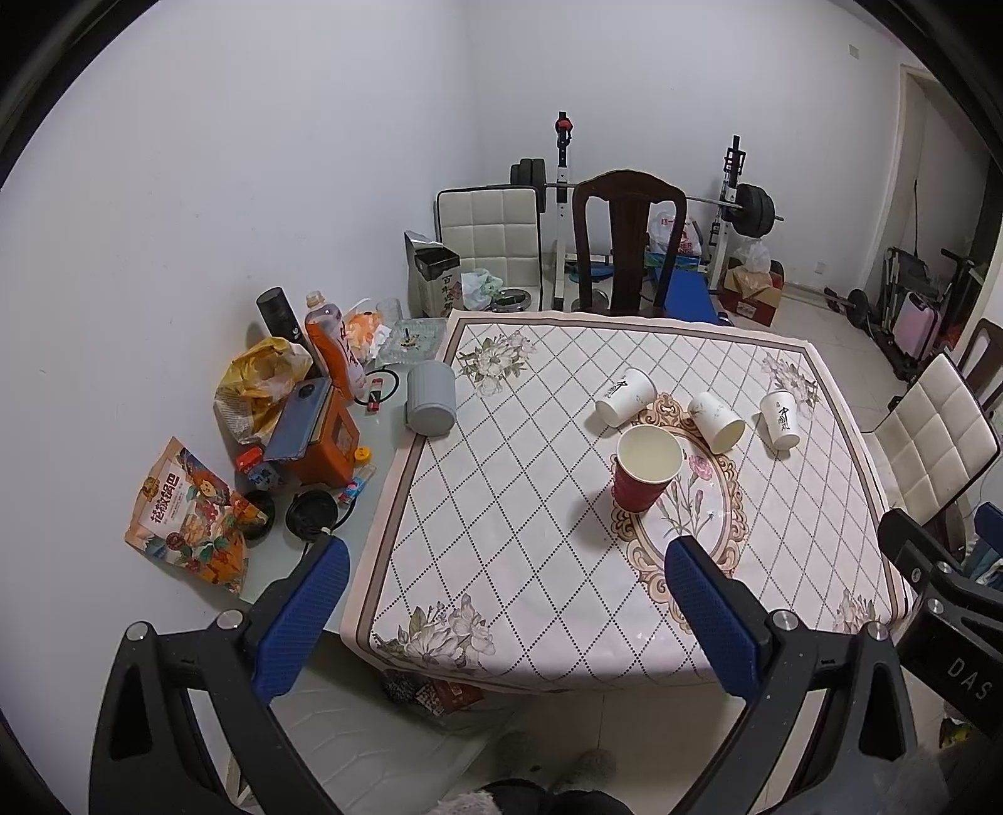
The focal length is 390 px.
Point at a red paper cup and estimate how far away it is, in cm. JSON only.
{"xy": [649, 454], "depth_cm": 46.3}
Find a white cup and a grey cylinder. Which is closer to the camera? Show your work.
White cup: at (719, 422), depth: about 53.7 cm
Grey cylinder: at (430, 414), depth: about 60.0 cm
Comparison: 53.7 < 60.0
Closer: white cup
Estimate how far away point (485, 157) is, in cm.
188.6
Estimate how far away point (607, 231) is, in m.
2.248
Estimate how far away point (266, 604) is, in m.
0.072
